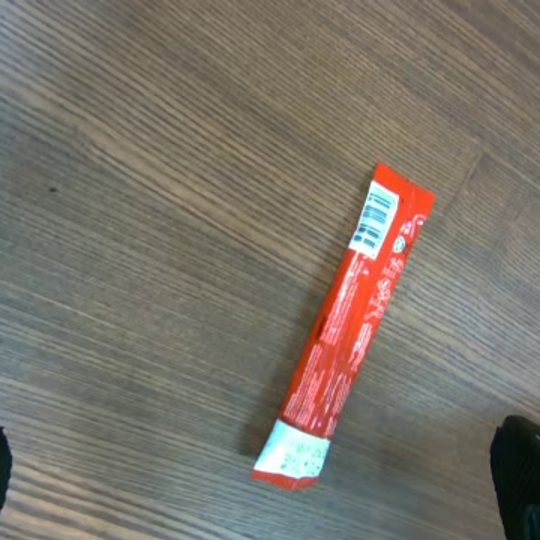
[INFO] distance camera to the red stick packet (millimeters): 229
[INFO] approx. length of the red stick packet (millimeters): 153
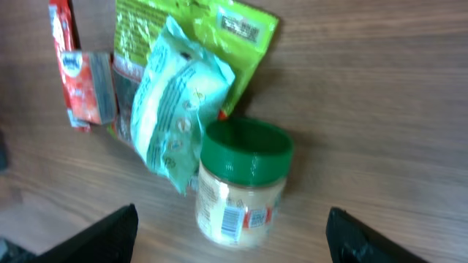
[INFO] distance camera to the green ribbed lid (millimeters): 158
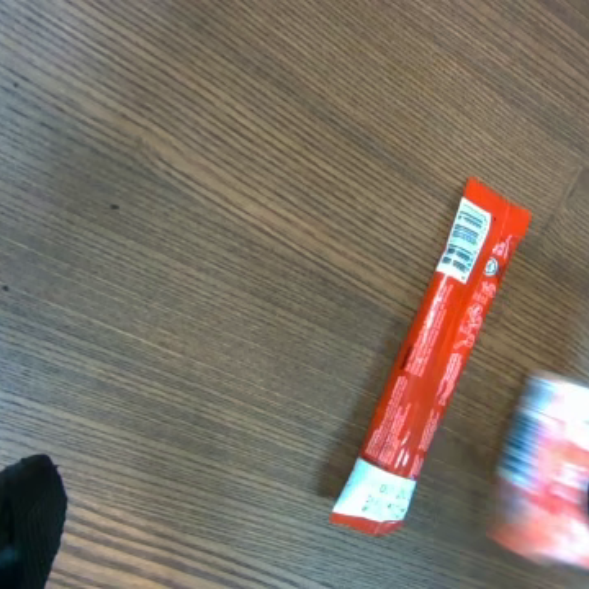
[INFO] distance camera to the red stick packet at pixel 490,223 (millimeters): 229
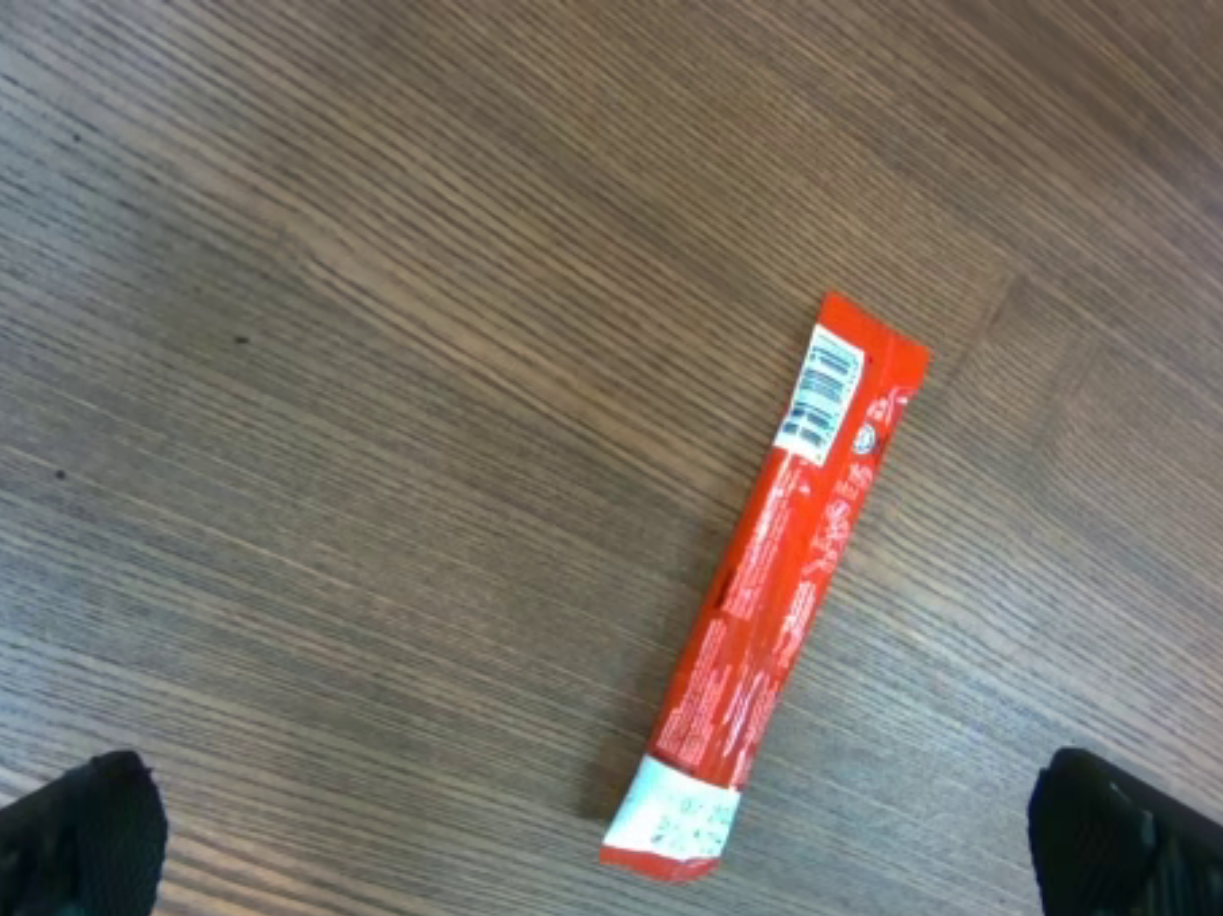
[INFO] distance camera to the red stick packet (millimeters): 228
